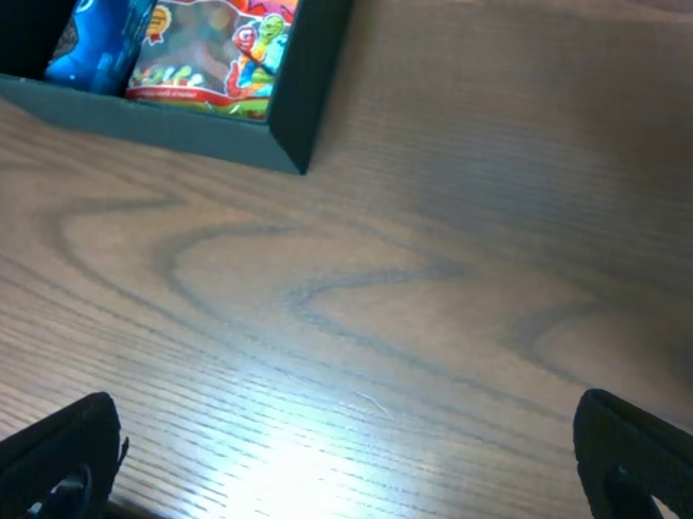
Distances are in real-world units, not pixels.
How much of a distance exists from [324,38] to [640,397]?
28.3 cm

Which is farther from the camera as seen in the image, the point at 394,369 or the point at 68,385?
the point at 68,385

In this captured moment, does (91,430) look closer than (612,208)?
Yes

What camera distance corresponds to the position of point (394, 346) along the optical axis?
0.288 metres

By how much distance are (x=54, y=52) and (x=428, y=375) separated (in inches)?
12.63

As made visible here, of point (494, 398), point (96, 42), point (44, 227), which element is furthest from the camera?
point (44, 227)

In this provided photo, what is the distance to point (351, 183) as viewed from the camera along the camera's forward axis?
0.309 m

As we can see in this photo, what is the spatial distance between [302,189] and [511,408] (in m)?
0.188

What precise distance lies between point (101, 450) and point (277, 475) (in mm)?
218

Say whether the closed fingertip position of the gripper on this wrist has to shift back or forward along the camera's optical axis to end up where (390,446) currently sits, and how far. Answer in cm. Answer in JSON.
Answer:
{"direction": "forward", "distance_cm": 18.5}

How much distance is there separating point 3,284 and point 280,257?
20.9cm

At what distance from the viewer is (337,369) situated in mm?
291

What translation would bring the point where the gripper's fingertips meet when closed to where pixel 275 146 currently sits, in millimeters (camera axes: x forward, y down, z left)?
(165, -97, 38)

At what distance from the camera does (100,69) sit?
12.18 inches

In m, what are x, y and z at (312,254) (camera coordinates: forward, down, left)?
(0.305, -0.003, 0.022)

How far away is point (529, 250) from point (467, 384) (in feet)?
0.293

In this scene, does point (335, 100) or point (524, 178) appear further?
point (335, 100)

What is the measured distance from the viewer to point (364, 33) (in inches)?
12.77

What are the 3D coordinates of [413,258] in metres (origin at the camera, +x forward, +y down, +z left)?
(0.295, 0.000, -0.042)

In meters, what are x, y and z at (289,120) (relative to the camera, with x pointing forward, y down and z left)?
(0.264, -0.079, 0.032)

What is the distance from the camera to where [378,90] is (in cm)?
31.6

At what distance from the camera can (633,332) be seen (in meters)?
0.271

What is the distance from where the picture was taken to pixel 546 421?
0.270 meters

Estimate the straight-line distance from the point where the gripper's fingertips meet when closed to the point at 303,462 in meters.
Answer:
0.212

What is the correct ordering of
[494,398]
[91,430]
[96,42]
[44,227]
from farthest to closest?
[44,227] → [96,42] → [494,398] → [91,430]

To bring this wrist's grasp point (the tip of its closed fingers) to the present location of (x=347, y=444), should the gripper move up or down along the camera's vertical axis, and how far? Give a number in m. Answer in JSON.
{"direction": "down", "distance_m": 0.078}

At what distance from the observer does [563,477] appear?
264 mm
